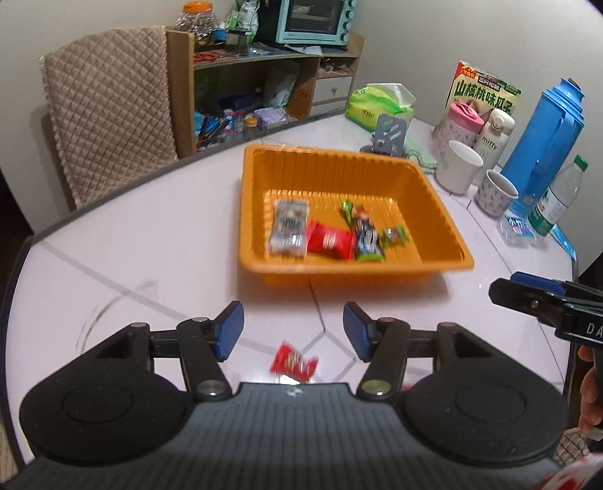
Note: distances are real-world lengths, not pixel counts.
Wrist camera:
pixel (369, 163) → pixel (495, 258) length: 29 centimeters
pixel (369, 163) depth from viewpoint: 41 centimeters
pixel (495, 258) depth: 41 centimeters
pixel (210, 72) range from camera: 110 centimeters
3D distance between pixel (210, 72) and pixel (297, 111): 46 centimeters
